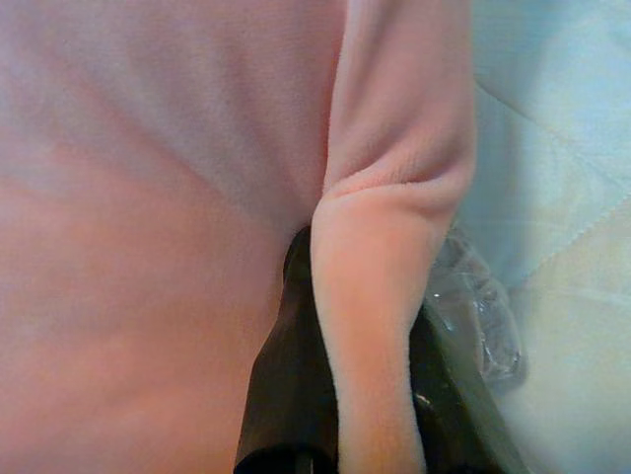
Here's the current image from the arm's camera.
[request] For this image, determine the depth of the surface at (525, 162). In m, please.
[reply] ~0.155m.
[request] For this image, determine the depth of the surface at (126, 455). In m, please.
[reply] ~0.091m.
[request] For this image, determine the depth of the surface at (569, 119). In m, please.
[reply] ~0.159m.
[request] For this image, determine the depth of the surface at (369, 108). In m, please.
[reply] ~0.072m.
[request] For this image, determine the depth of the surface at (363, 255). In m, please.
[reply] ~0.064m.
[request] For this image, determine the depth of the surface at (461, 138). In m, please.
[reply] ~0.076m.
